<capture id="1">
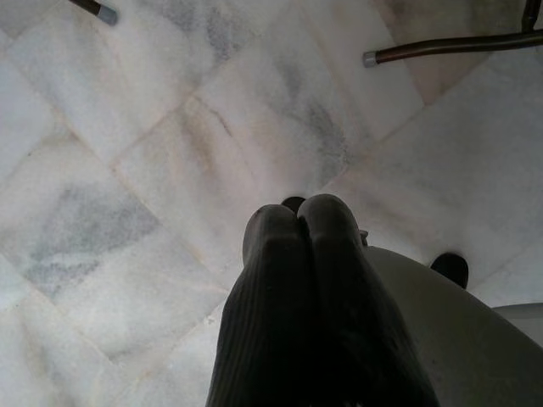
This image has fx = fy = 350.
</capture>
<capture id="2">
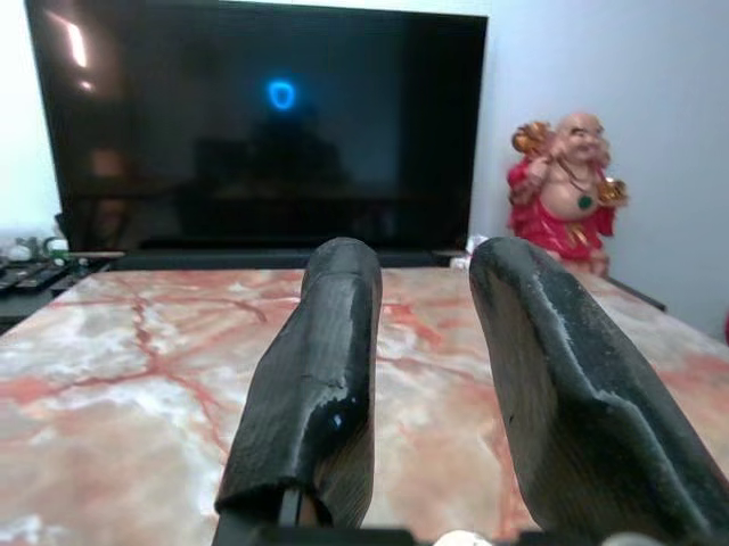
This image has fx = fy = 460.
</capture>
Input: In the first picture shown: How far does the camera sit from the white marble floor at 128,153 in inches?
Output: About 24.8 in from the camera.
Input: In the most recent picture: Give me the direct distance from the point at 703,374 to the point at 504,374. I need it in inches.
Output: Estimated: 22.1 in.
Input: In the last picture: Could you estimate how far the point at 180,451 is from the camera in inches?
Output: The camera is 14.4 in from the point at 180,451.
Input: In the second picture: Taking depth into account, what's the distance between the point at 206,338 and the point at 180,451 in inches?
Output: roughly 8.1 in
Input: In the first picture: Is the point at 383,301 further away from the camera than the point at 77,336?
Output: No.
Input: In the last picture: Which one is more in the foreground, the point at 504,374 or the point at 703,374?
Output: Should be the point at 504,374.
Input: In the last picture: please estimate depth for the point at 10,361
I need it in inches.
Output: Approximately 19.5 in.
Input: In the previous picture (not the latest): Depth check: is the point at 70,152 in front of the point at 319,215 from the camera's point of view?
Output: No.
